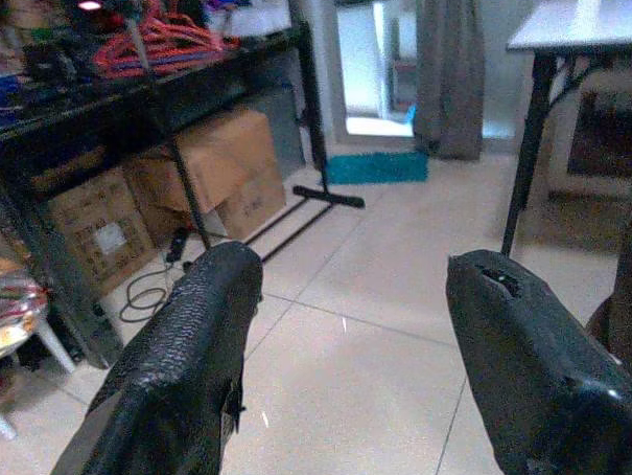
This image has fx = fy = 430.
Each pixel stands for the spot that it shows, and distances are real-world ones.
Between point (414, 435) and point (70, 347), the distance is ninety-five centimetres.
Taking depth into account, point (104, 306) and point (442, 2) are one hundred fifty-seven centimetres apart.
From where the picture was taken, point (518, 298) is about seven centimetres away.
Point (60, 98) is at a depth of one hundred five centimetres.
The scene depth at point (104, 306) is one hundred forty centimetres.
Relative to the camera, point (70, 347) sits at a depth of one hundred nineteen centimetres.
